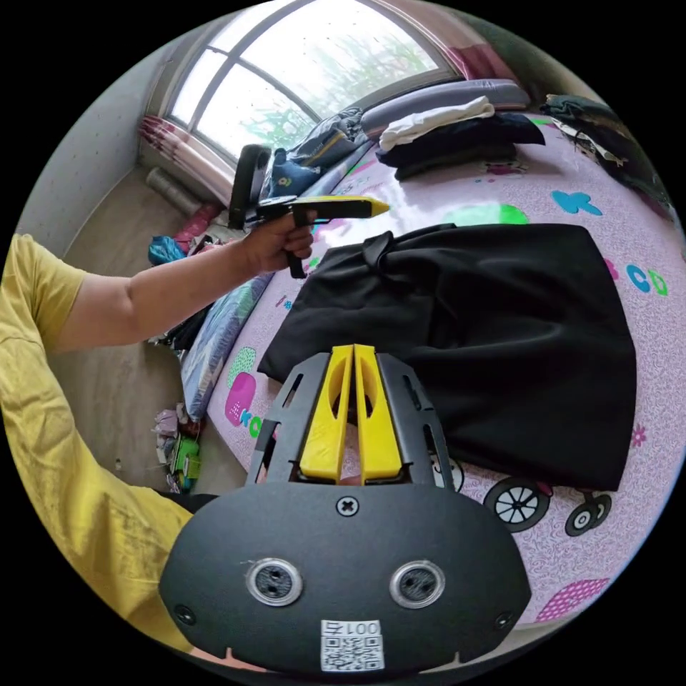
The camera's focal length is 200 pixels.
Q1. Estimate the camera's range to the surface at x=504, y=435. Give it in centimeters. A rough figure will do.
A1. I'd say 12 centimeters.

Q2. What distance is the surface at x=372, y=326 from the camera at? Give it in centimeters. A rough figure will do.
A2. Depth: 25 centimeters.

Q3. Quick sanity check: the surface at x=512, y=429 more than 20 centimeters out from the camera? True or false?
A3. False

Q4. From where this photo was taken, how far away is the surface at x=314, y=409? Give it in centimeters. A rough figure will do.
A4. About 8 centimeters from the camera.

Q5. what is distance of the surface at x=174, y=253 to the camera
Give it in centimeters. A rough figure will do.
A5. It's roughly 162 centimeters from the lens.

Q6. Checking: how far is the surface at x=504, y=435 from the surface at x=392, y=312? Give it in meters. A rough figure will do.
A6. That's roughly 0.18 meters.

